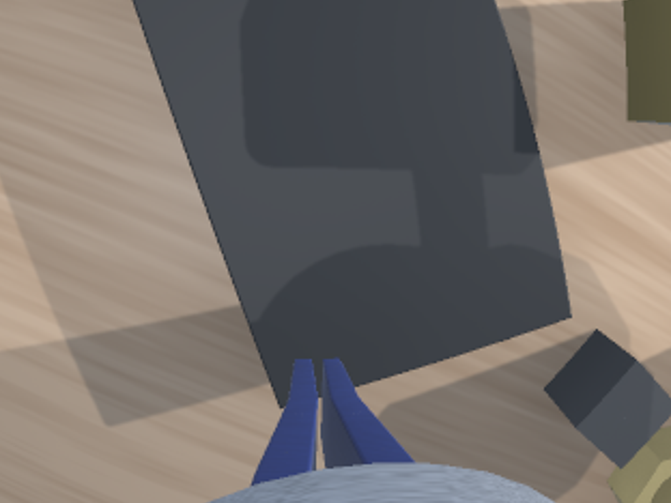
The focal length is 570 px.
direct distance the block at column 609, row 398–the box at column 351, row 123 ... 11.1 centimeters
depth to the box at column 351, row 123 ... 14.2 centimeters
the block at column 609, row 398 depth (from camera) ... 15.7 centimeters
